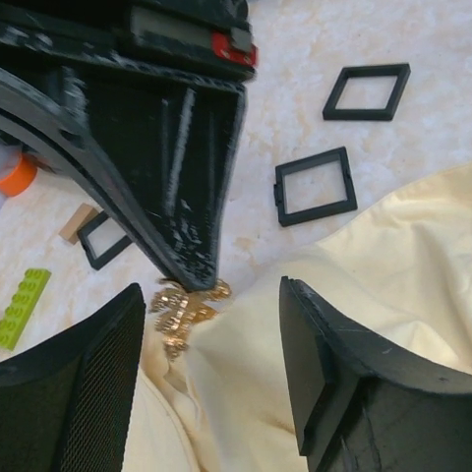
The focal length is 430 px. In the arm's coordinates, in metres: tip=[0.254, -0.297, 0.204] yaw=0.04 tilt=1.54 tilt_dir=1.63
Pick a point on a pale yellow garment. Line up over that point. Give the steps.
Pale yellow garment: pixel (453, 267)
Going straight down, the gripper lands at: (349, 420)
Error right in the image ≈ 0.090 m
Error up in the image ≈ 0.082 m
Image right, in the arm's axes = (cos(yaw), sin(yaw)) = (cos(0.04), sin(0.04)) = (0.999, 0.040)
Image up, in the arm's axes = (-sin(yaw), cos(yaw)) = (-0.040, 0.999)
Move = error right * image right + error up * image up = 0.090 * (0.999, 0.040) + 0.082 * (-0.040, 0.999) = (0.087, 0.086) m
New position = tip + move = (0.254, -0.297) + (0.087, 0.086) = (0.341, -0.211) m
Length of the move = sqrt(0.087^2 + 0.086^2) = 0.122 m
Lined up already (within 0.02 m)? 0.122 >= 0.02, so no
